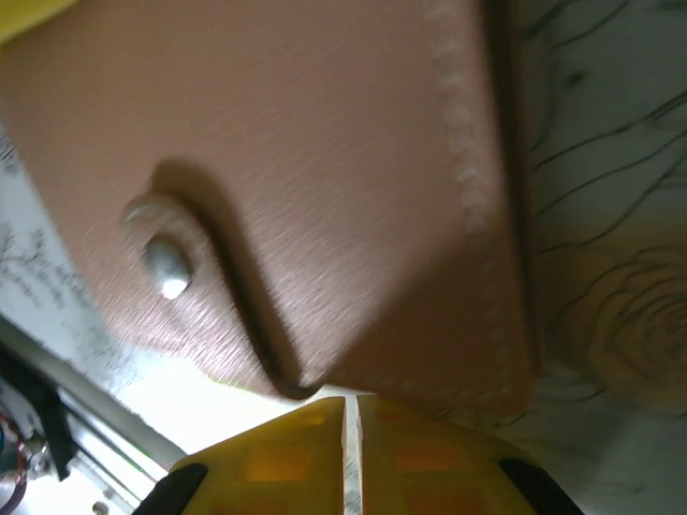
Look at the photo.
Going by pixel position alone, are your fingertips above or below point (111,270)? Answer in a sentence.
The fingertips appear below point (111,270) in the image.
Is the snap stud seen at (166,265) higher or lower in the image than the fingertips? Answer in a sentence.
In the image, the snap stud seen at (166,265) appears higher than the fingertips.
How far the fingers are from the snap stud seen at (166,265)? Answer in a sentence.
Distance from the claw tips to the snap stud seen at (166,265) is estimated at 51 millimeters.
